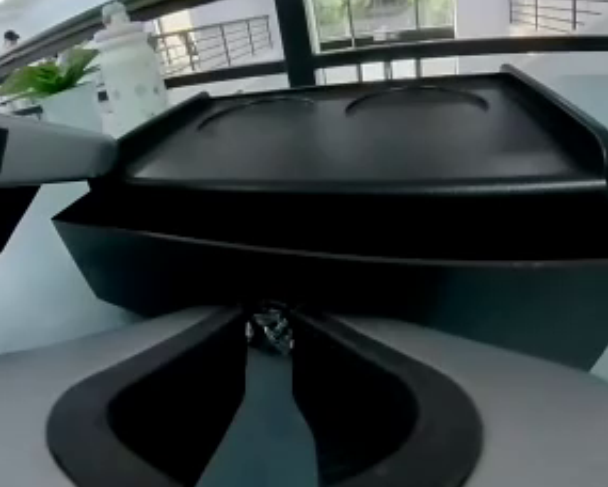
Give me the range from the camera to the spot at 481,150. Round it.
5 inches

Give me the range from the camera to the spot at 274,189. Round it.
5 inches

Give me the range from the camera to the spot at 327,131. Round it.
6 inches

